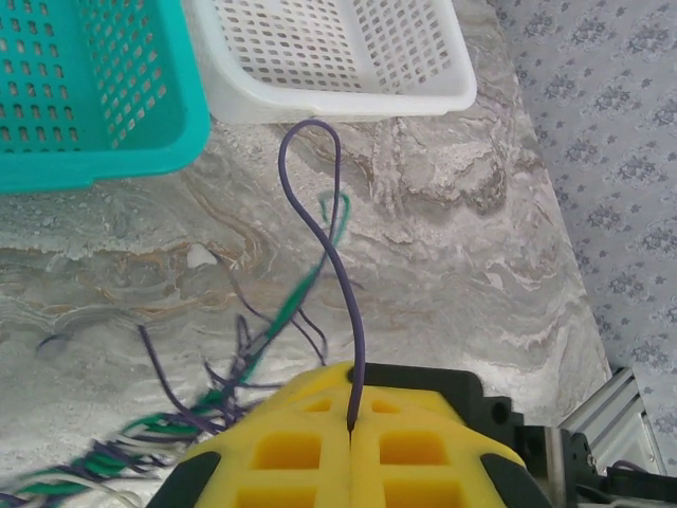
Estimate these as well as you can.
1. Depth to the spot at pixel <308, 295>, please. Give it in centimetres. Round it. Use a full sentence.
Seen from the camera, the spot at pixel <308, 295> lies at a depth of 35 cm.
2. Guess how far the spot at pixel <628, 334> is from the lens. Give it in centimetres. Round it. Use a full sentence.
Measured from the camera, the spot at pixel <628, 334> is 68 cm away.
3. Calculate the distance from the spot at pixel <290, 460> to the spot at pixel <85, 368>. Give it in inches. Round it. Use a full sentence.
Measured point to point, the spot at pixel <290, 460> and the spot at pixel <85, 368> are 9 in apart.
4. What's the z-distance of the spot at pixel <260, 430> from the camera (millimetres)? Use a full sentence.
From the viewpoint of this photo, the spot at pixel <260, 430> is 71 mm away.
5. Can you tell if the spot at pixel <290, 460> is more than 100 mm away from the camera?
no
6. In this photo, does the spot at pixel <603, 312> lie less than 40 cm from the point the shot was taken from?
no
